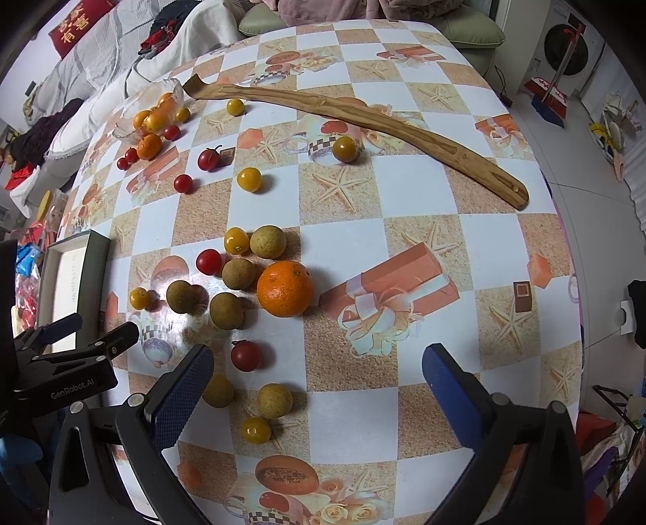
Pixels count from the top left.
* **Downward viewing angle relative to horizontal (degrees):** 73°
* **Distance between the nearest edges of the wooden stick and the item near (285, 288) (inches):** 5.6in
